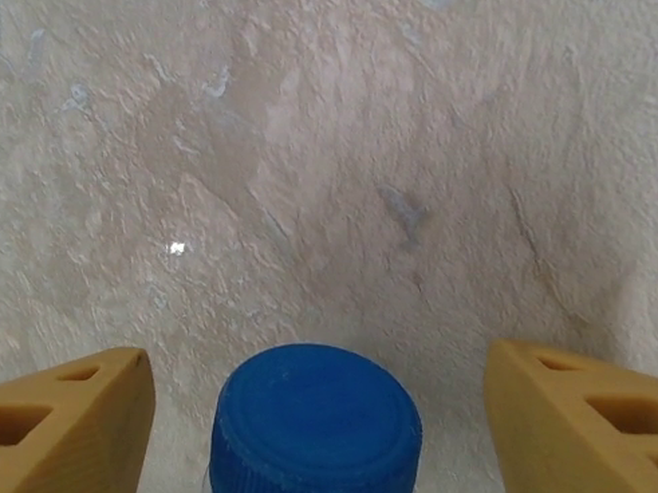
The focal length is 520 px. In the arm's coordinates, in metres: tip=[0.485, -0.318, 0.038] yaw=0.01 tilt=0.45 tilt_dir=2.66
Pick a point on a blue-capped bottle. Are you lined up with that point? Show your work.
Blue-capped bottle: pixel (315, 429)
Spot straight below the gripper: (314, 363)
Gap right in the image ≈ 0.008 m
Gap up in the image ≈ 0.004 m
Image right, in the arm's axes = (cos(yaw), sin(yaw)) = (cos(0.01), sin(0.01)) = (1.000, 0.010)
Image up, in the arm's axes = (-sin(yaw), cos(yaw)) = (-0.010, 1.000)
Move = gap right × image right + gap up × image up = 0.008 × (1.000, 0.010) + 0.004 × (-0.010, 1.000) = (0.008, 0.004) m
New position = tip + move = (0.485, -0.318) + (0.008, 0.004) = (0.493, -0.314) m
Distance to move = √(0.008² + 0.004²) = 0.009 m
Lined up (within 0.02 m)? 0.009 < 0.02, so yes
